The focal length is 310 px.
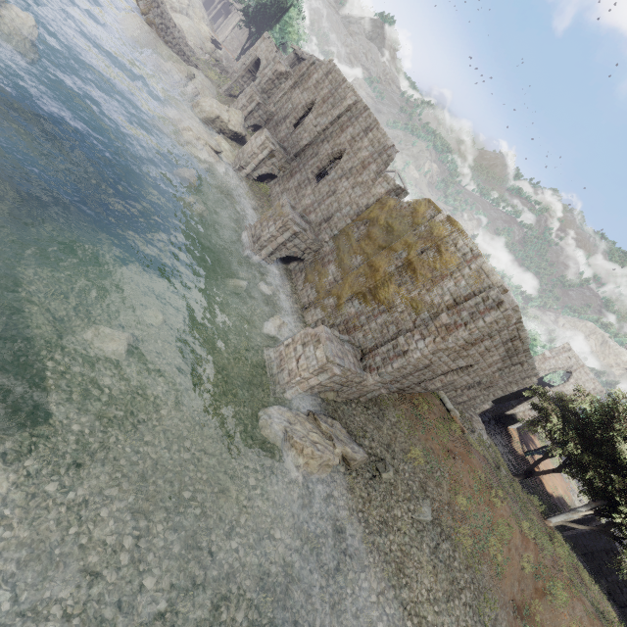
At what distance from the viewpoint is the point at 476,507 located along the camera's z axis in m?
16.1

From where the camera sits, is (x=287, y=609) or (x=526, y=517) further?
(x=526, y=517)

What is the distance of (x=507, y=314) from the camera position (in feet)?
41.6

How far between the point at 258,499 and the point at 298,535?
6.00 ft

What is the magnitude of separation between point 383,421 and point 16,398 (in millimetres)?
14627

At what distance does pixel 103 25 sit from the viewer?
23.4 m

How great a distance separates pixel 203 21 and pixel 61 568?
6027cm

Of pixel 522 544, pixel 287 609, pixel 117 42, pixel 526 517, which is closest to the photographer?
pixel 287 609

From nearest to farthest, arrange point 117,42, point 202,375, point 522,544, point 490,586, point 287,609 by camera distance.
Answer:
point 287,609
point 202,375
point 490,586
point 522,544
point 117,42

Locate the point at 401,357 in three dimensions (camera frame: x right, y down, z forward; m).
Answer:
(4.03, 2.01, 14.42)

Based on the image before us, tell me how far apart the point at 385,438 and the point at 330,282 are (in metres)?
9.10

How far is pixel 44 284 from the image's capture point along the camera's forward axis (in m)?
9.51

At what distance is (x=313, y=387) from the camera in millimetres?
14305

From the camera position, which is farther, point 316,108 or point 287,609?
point 316,108

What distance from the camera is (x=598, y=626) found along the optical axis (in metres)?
15.6

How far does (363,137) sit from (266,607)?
80.3 ft

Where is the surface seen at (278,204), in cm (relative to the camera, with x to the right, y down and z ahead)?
(-212, -665, 1908)

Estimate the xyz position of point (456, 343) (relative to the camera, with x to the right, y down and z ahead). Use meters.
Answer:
(6.24, 1.31, 13.72)

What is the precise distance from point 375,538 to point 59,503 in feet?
34.9

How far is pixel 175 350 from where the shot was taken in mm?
11555

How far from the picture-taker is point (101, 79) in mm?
19391

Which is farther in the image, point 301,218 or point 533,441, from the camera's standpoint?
point 533,441

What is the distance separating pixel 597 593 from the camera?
19016mm
